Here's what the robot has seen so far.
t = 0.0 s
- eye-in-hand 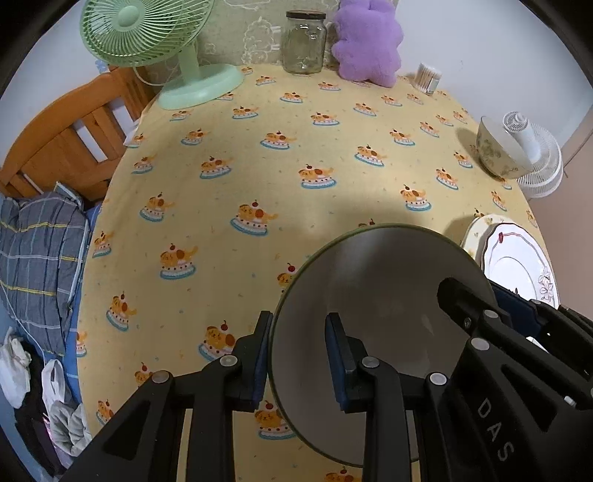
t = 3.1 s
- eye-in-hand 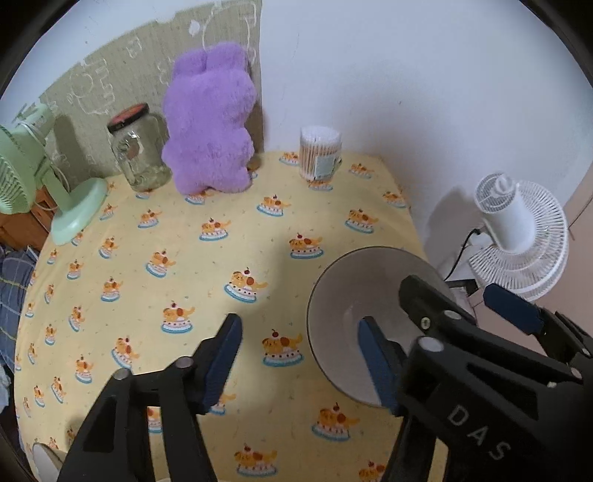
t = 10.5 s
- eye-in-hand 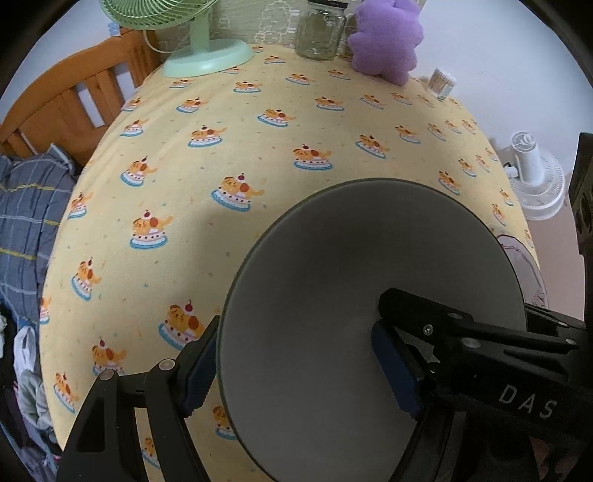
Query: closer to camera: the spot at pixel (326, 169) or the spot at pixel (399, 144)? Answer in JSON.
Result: {"estimate": "spot at pixel (326, 169)"}
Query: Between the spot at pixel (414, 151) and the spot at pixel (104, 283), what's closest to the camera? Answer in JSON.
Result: {"estimate": "spot at pixel (104, 283)"}
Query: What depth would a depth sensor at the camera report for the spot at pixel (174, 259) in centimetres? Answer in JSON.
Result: {"estimate_cm": 15.7}
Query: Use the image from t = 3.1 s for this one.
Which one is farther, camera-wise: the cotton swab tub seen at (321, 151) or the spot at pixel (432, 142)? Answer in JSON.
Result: {"estimate": "spot at pixel (432, 142)"}
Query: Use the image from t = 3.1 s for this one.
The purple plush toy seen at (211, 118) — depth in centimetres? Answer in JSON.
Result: {"estimate_cm": 22.1}
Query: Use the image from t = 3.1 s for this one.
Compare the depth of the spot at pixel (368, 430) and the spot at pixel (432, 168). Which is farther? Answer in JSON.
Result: {"estimate": "spot at pixel (432, 168)"}
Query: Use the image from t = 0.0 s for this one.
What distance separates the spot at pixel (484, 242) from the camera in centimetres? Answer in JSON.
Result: {"estimate_cm": 16.6}
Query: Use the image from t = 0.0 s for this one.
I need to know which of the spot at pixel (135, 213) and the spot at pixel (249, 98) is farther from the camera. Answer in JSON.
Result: {"estimate": "spot at pixel (249, 98)"}
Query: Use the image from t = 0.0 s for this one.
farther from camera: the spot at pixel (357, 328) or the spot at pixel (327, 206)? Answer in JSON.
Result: {"estimate": "spot at pixel (327, 206)"}
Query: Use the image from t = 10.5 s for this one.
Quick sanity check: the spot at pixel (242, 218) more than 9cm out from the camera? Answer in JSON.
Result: {"estimate": true}
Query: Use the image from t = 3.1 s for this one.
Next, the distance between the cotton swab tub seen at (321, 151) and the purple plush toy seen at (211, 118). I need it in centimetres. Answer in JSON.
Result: {"estimate_cm": 14.9}
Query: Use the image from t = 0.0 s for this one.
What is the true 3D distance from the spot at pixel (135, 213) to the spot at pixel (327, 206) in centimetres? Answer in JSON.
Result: {"estimate_cm": 21.4}
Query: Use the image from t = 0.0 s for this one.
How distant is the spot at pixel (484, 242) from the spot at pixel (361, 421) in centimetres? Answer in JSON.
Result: {"estimate_cm": 19.0}
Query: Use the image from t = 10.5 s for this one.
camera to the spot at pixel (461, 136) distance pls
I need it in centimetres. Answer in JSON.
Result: {"estimate_cm": 30.0}
